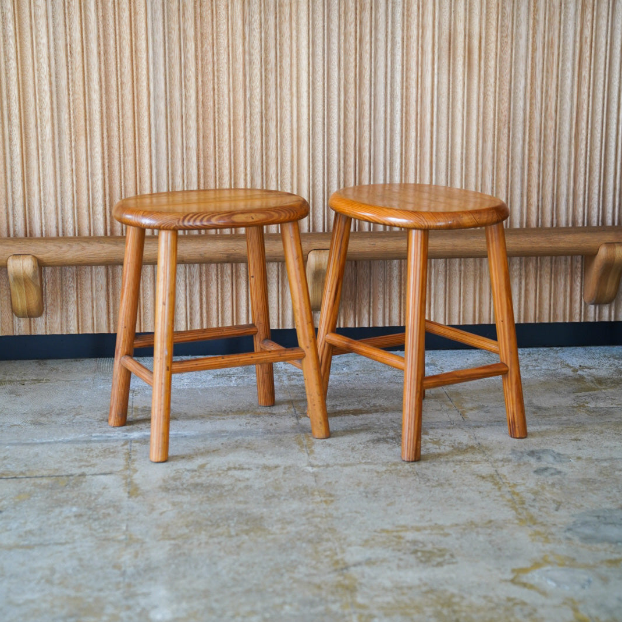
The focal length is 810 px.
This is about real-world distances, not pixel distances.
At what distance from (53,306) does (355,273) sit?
1.08 meters

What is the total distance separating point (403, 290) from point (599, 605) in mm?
1632

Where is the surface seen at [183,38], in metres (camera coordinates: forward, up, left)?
(2.68, 0.91, 0.42)

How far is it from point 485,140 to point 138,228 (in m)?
1.34

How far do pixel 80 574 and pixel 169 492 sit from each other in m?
0.36

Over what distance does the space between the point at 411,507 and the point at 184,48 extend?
1.70m

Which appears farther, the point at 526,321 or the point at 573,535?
the point at 526,321

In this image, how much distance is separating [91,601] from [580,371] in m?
1.90

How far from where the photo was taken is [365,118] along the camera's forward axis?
2.79 meters

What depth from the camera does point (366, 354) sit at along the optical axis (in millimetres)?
2166

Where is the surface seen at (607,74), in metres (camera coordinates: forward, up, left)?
(2.84, 0.83, -1.04)

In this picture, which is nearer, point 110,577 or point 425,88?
point 110,577

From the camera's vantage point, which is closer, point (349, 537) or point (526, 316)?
point (349, 537)

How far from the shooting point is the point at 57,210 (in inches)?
109

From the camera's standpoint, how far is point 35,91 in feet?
8.80

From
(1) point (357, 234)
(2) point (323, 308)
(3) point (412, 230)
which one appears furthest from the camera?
(1) point (357, 234)

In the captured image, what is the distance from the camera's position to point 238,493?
1886 millimetres

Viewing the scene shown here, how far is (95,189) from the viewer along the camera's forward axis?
9.09 ft

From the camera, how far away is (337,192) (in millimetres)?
2230

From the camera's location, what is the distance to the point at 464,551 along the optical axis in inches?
64.5

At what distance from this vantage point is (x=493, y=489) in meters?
1.91

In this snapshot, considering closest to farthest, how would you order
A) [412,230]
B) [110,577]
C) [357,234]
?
[110,577] → [412,230] → [357,234]

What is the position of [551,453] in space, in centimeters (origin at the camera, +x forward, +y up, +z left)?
(211, -37, -63)
